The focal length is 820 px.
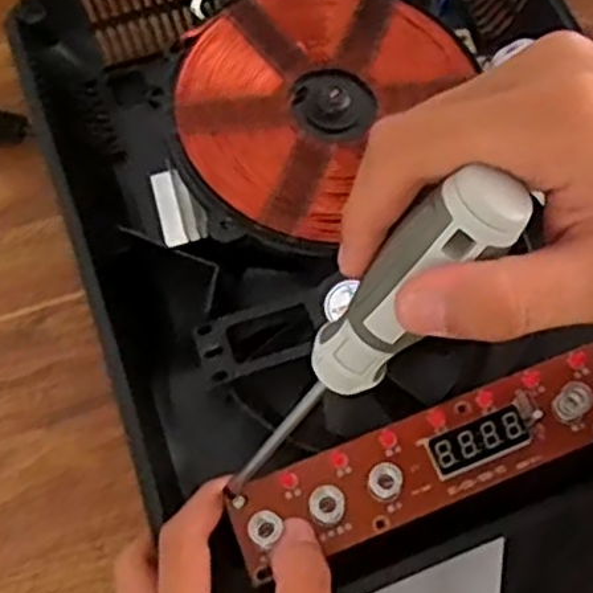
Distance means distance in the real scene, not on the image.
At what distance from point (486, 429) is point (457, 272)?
6.01 inches

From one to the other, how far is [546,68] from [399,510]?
0.193m

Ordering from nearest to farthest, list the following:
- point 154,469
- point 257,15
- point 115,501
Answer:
1. point 154,469
2. point 115,501
3. point 257,15

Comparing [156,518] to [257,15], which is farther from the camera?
[257,15]

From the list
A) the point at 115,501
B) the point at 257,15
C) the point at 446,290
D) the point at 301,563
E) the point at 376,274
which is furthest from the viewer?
the point at 257,15

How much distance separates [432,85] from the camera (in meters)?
0.404

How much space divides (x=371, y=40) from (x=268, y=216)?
116mm

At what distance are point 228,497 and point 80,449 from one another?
9.6 centimetres

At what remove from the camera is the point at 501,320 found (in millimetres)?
194

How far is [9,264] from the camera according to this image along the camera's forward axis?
429 millimetres

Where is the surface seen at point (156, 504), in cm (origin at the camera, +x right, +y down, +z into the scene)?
(-5.5, 8.3, 32.9)

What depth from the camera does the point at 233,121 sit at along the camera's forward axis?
392 mm

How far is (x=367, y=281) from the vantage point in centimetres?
22.8

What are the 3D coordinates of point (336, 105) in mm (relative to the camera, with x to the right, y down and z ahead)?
(20, -92, 396)

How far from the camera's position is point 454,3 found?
0.463m

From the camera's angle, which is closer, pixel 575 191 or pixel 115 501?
pixel 575 191

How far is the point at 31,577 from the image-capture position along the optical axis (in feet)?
1.217

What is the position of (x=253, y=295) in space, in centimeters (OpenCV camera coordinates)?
(-2.0, 0.0, 38.7)

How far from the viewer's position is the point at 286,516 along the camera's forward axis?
328 mm

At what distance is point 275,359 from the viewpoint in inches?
14.09

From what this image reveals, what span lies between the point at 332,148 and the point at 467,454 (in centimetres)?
15.5

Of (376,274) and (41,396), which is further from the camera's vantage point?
(41,396)

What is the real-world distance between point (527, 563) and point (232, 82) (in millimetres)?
382
